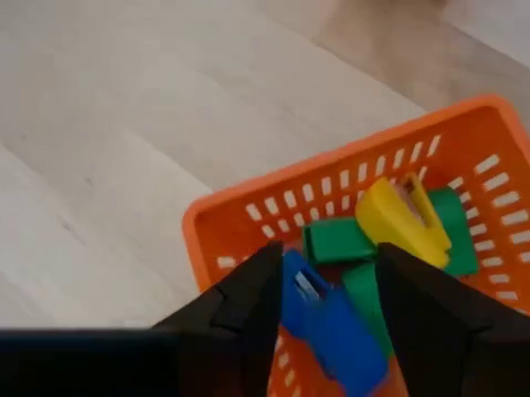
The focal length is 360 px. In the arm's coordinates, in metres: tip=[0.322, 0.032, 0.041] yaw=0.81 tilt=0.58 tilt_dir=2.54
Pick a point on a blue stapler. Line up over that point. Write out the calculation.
Blue stapler: pixel (304, 289)
Spot straight below the gripper: (334, 262)
Gap right in the image ≈ -0.012 m
Gap up in the image ≈ -0.010 m
Image right, in the arm's axes = (cos(yaw), sin(yaw)) = (cos(0.81), sin(0.81)) = (0.689, 0.724)
Image up, in the arm's axes = (-sin(yaw), cos(yaw)) = (-0.724, 0.689)
Move = gap right × image right + gap up × image up = -0.012 × (0.689, 0.724) + (-0.010) × (-0.724, 0.689) = (-0.001, -0.016) m
New position = tip + move = (0.322, 0.032) + (-0.001, -0.016) = (0.321, 0.016) m
Distance to move = √((-0.001)² + (-0.016)²) = 0.016 m
Lined up before the move (within 0.02 m)? 0.016 < 0.02, so yes
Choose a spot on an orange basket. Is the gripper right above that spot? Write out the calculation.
Orange basket: pixel (522, 210)
Spot straight below the gripper: (334, 262)
Gap right in the image ≈ 0.063 m
Gap up in the image ≈ 0.017 m
Image right, in the arm's axes = (cos(yaw), sin(yaw)) = (cos(0.81), sin(0.81)) = (0.689, 0.724)
Image up, in the arm's axes = (-sin(yaw), cos(yaw)) = (-0.724, 0.689)
Move = gap right × image right + gap up × image up = 0.063 × (0.689, 0.724) + 0.017 × (-0.724, 0.689) = (0.031, 0.057) m
New position = tip + move = (0.322, 0.032) + (0.031, 0.057) = (0.353, 0.089) m
Distance to move = √(0.031² + 0.057²) = 0.065 m
Lined up (within 0.02 m)? 0.065 ≥ 0.02, so no
